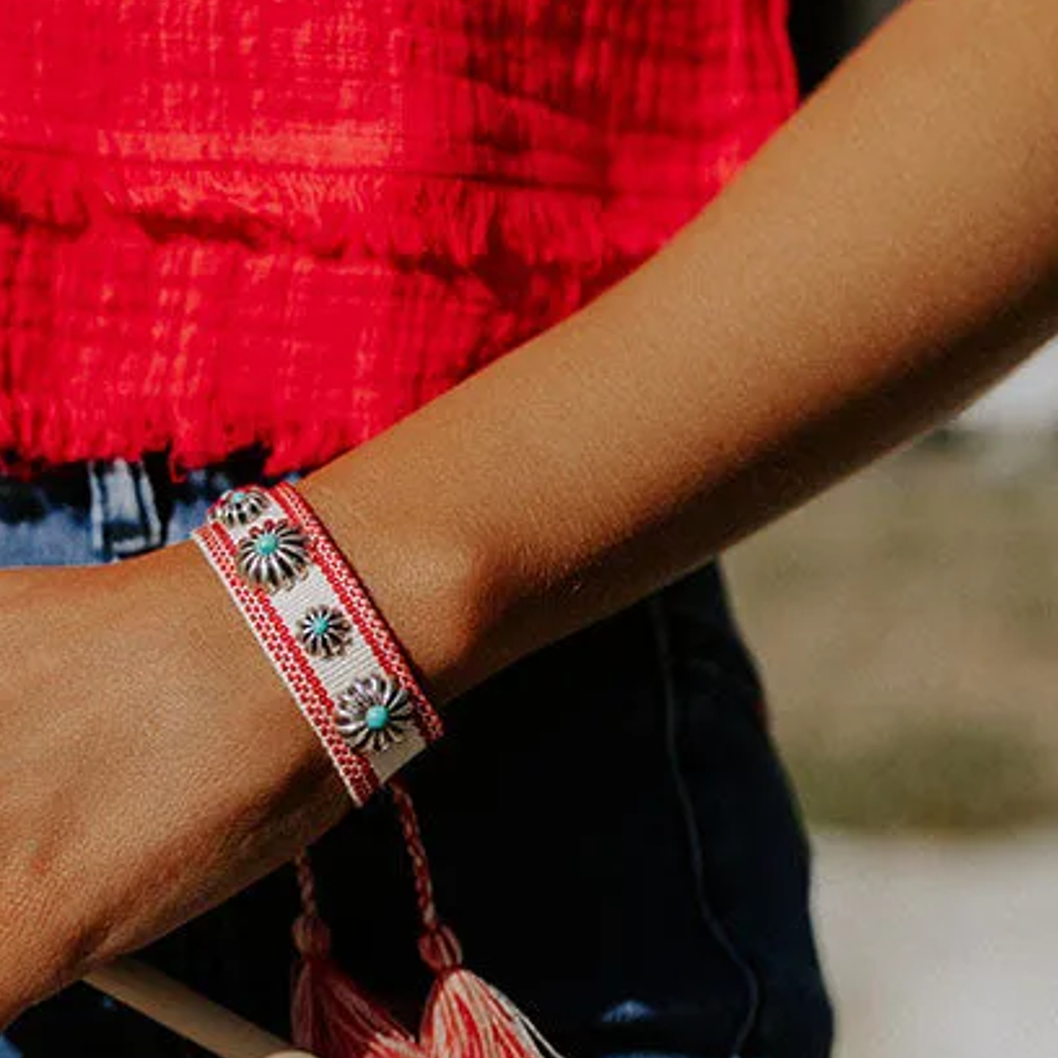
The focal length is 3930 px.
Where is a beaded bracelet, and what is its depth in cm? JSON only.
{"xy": [320, 634], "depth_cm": 70.1}
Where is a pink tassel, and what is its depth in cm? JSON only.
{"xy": [473, 1028], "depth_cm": 78.1}
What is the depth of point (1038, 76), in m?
0.721
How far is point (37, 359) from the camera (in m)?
0.789
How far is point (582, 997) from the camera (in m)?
0.809
